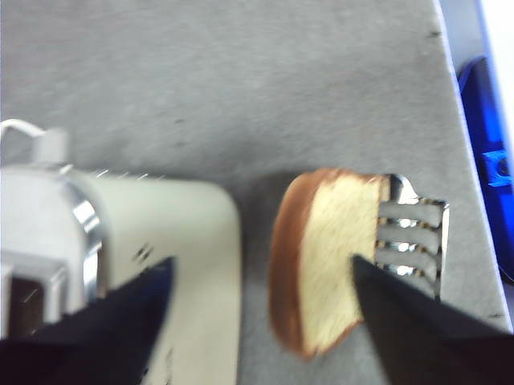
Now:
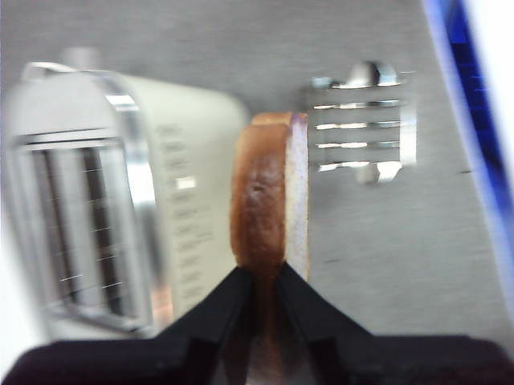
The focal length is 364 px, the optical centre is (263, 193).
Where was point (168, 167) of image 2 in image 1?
hidden
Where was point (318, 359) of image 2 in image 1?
on the gripper
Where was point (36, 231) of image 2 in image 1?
out of view
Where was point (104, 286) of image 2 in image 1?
out of view
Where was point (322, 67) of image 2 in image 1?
hidden
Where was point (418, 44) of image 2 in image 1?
[439, 163]
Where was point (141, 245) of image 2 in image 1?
out of view
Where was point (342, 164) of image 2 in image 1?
hidden
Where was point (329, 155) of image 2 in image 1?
hidden
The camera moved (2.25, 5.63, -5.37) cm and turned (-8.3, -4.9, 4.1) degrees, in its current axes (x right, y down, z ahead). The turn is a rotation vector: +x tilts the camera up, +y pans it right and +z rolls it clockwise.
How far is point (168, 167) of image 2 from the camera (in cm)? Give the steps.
Match in image 1: hidden, so can't triangulate
Depth ≈ 27.6 cm
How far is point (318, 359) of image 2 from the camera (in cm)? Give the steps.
Match in image 1: it moves with the camera, so can't triangulate
Depth ≈ 6.4 cm
